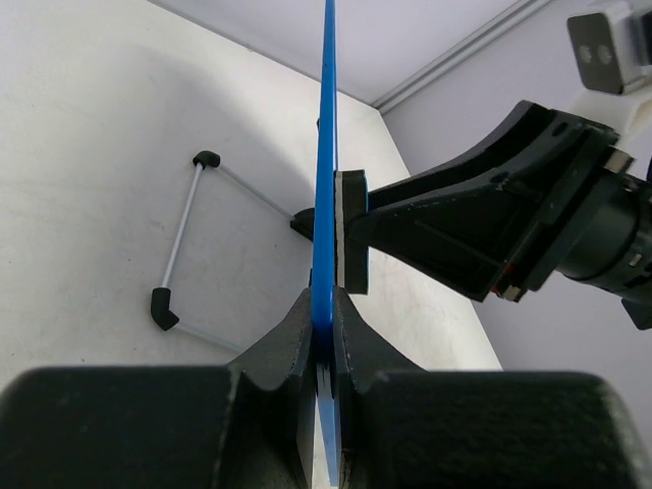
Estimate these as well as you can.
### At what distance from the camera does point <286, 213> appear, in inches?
15.2

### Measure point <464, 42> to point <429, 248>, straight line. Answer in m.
0.700

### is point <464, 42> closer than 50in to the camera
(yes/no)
yes

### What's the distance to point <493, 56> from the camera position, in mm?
756

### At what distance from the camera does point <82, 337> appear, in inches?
7.8

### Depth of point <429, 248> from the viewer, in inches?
8.6

